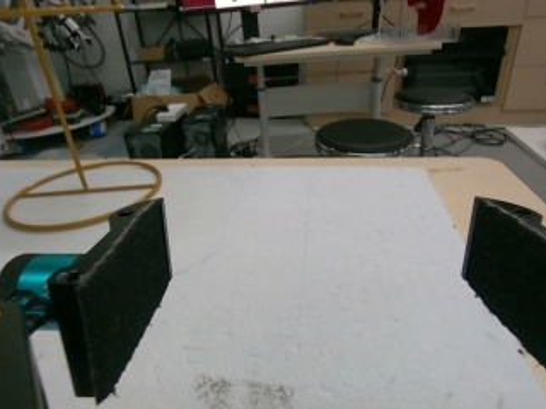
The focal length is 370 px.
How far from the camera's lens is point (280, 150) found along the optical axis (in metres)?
2.308

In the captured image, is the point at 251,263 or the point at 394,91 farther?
the point at 394,91

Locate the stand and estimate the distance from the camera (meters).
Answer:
[77,188], 0.422 meters

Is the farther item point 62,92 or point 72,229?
point 62,92

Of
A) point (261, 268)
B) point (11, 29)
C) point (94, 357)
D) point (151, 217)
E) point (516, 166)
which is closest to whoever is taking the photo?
point (94, 357)

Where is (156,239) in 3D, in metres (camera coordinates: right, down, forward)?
(-0.030, 0.009, 0.096)

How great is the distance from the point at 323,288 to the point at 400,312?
0.051 meters

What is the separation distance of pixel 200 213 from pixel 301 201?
0.097 metres

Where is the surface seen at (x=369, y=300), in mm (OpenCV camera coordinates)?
(63, 62, 239)

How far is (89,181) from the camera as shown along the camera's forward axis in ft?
1.441

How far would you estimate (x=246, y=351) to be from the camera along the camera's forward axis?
0.210 m

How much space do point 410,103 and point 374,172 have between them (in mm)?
1235

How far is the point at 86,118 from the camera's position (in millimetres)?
2746

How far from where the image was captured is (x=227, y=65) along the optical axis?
2789 mm

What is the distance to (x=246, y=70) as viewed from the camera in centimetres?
278.4

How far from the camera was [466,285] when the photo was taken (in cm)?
24.5

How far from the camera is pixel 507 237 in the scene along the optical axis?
8.6 cm

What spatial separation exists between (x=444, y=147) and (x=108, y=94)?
105.98 inches
